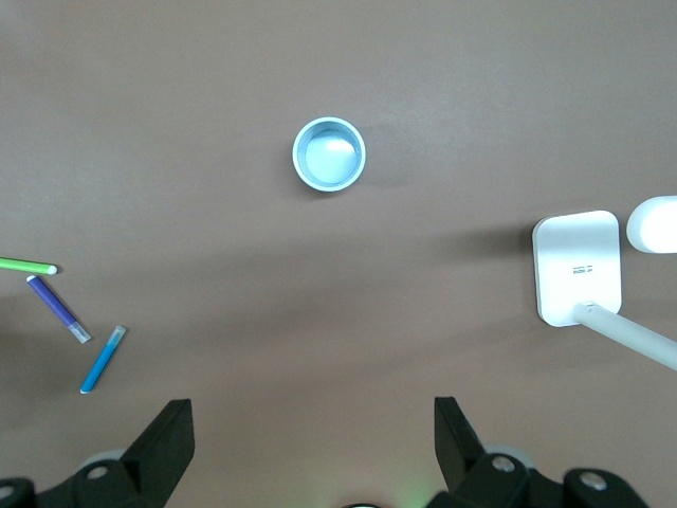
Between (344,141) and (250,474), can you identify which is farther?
(250,474)

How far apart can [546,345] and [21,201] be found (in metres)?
0.844

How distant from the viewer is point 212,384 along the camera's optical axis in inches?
26.36

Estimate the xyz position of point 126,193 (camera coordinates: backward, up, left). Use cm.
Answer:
(-61.6, 9.5, 32.5)

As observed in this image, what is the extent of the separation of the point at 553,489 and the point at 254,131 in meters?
0.576

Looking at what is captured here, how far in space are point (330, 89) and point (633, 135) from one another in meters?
0.435

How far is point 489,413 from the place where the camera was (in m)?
0.662

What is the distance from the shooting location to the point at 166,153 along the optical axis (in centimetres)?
60.4

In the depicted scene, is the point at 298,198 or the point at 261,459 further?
the point at 261,459

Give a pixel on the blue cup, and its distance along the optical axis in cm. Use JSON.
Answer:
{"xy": [330, 155], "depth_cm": 58.7}

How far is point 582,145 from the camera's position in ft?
1.907

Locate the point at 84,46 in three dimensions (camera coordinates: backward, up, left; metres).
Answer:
(-0.580, 0.300, 0.367)

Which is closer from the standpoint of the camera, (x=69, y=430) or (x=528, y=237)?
(x=528, y=237)

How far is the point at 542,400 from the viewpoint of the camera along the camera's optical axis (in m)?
0.654

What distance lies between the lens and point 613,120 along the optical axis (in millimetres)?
574

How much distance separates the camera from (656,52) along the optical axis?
55.6 cm

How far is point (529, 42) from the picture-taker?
0.559 metres

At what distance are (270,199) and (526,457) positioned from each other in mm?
591
